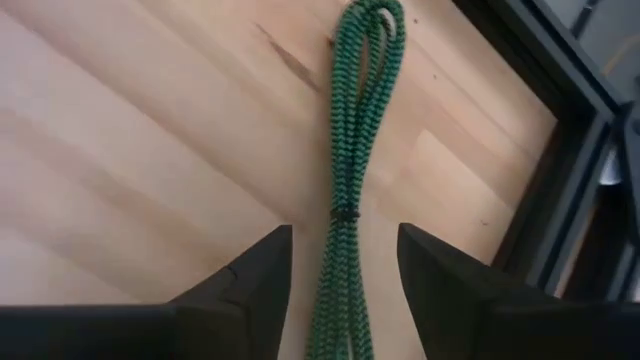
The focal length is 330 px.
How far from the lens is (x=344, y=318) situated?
0.417 feet

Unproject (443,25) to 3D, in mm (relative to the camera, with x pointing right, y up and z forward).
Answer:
(65, 81, 167)

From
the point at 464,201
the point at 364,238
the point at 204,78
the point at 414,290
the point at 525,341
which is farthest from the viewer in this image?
the point at 464,201

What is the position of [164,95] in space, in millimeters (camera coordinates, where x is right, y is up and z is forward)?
(-56, 32, 118)

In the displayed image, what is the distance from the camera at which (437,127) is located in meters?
0.163

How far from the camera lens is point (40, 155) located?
10.3cm

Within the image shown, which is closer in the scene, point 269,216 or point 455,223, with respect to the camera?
point 269,216

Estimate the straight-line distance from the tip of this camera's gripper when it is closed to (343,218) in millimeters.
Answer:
20

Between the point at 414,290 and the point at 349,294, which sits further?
the point at 349,294

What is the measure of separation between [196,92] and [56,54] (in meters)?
0.044

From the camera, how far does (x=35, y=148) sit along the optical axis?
0.103 meters

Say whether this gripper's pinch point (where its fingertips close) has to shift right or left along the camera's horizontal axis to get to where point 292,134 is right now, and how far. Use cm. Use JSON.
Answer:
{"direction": "left", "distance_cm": 2.1}

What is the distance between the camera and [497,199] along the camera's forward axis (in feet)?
0.575

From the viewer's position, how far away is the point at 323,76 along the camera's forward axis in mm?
141

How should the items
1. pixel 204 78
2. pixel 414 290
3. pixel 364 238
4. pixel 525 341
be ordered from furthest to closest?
1. pixel 364 238
2. pixel 204 78
3. pixel 414 290
4. pixel 525 341

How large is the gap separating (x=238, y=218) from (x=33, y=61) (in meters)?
0.083

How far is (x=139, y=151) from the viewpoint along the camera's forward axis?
114 mm

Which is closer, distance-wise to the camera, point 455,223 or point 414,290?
point 414,290

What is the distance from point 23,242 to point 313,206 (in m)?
0.097

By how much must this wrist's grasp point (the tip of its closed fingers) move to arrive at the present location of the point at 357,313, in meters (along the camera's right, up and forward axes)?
(0.005, -0.033, 0.018)

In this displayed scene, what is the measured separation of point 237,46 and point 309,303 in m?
0.107

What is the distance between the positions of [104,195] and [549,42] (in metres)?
0.219

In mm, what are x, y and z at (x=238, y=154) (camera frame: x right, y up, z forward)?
(-31, 11, 126)

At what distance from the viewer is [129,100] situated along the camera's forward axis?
113mm

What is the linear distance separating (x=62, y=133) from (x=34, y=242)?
1.40 inches

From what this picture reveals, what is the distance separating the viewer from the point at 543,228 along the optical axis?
17.0cm

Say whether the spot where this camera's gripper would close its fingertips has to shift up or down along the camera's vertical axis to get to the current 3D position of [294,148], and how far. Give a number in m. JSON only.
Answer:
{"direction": "up", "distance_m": 0.033}
